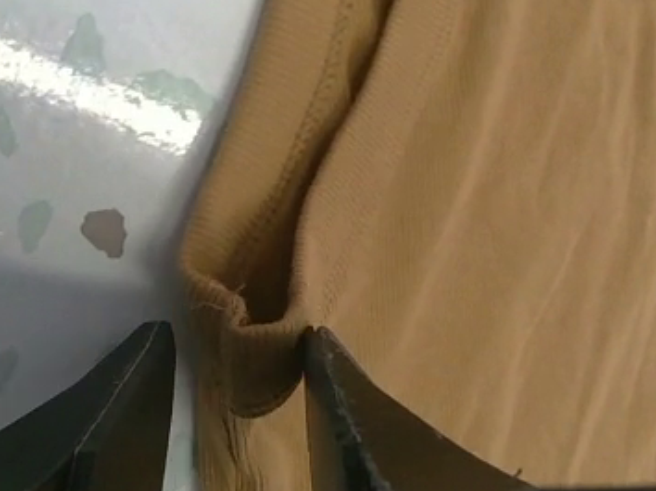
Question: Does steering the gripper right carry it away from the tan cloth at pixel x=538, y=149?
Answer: No.

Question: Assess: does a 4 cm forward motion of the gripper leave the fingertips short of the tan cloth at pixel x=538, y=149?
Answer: Yes.

